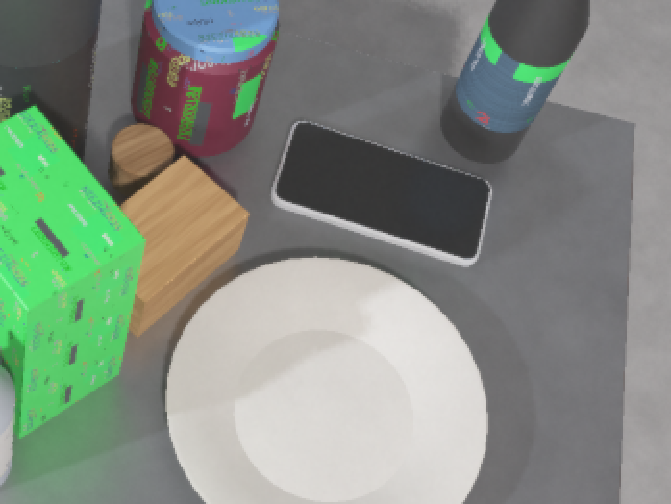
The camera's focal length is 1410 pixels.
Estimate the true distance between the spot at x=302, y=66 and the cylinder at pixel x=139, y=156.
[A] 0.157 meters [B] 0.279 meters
A
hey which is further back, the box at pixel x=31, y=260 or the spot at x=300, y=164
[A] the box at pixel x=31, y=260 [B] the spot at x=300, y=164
B
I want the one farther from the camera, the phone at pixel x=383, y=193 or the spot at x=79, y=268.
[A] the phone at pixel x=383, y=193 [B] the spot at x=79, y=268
A
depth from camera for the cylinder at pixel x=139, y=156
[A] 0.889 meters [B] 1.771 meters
A
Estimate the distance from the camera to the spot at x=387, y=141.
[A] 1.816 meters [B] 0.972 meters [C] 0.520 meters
B
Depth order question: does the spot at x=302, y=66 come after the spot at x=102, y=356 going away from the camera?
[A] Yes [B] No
A
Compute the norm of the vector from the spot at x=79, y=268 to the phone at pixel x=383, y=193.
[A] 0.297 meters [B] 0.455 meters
A
